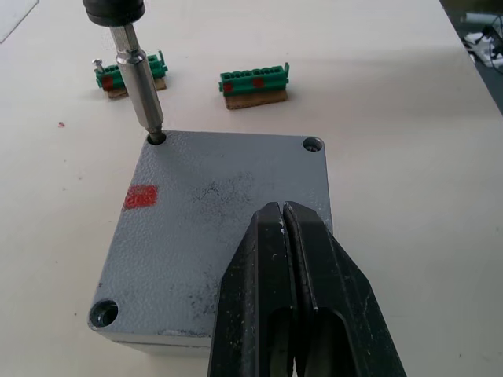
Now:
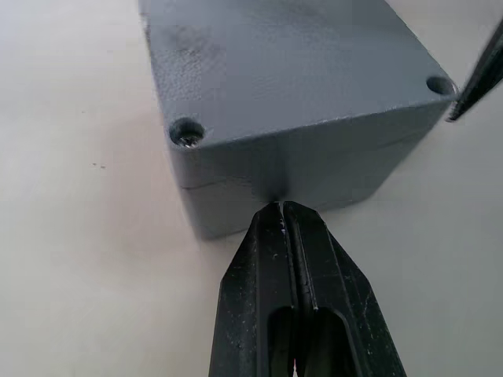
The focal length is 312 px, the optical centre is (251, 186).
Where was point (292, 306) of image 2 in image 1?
on the gripper
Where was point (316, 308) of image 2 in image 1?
on the gripper
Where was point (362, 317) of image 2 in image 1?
on the gripper
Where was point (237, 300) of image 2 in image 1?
on the gripper
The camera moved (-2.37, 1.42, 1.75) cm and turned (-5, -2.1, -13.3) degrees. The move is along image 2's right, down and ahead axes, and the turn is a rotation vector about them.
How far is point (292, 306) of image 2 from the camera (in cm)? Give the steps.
Same point in image 1: it moves with the camera, so can't triangulate
Depth: about 5.8 cm
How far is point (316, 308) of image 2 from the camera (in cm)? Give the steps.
Same point in image 1: it moves with the camera, so can't triangulate
Depth: about 5.7 cm
